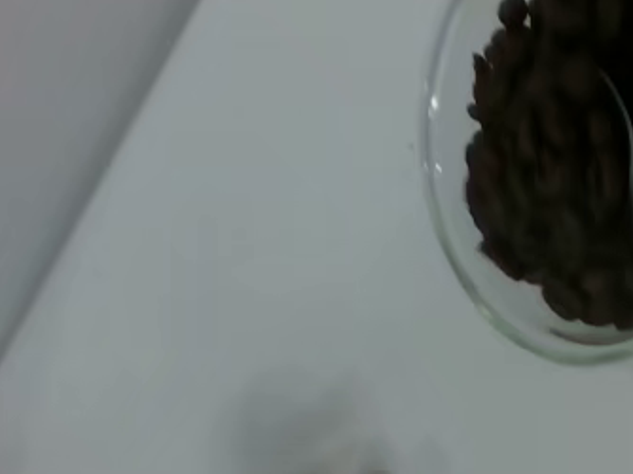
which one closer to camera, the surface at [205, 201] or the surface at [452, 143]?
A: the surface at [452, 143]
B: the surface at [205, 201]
A
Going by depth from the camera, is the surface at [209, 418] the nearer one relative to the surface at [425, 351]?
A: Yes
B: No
B
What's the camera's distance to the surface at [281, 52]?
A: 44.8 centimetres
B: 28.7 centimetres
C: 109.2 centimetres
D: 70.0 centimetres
A
